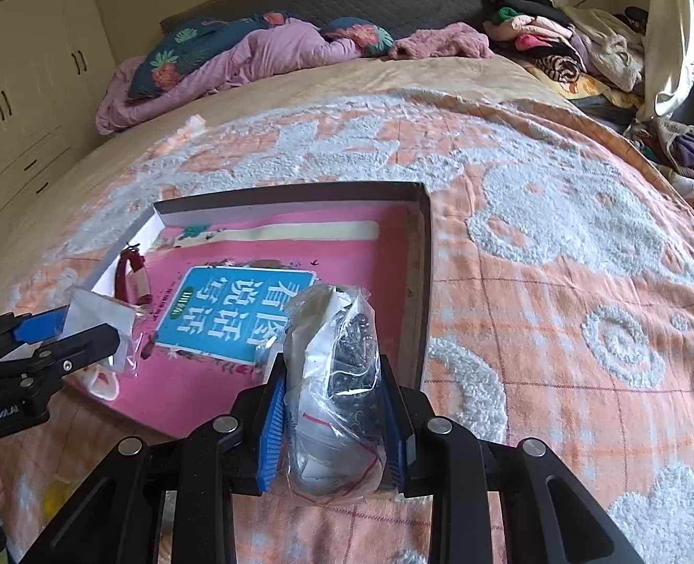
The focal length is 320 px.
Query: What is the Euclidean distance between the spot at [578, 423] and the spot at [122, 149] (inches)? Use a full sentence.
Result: As the crow flies, the spot at [578, 423] to the spot at [122, 149] is 50.7 in.
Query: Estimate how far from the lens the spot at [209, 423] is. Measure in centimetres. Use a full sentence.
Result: The z-distance from the camera to the spot at [209, 423] is 7.5 cm.
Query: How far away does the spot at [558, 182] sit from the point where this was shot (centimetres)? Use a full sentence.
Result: From the viewpoint of this photo, the spot at [558, 182] is 30.2 cm away.
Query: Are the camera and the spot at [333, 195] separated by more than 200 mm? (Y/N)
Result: Y
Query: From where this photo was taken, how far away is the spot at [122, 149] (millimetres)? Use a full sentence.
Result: From the viewpoint of this photo, the spot at [122, 149] is 856 mm away.
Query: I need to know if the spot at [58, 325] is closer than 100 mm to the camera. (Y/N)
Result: N
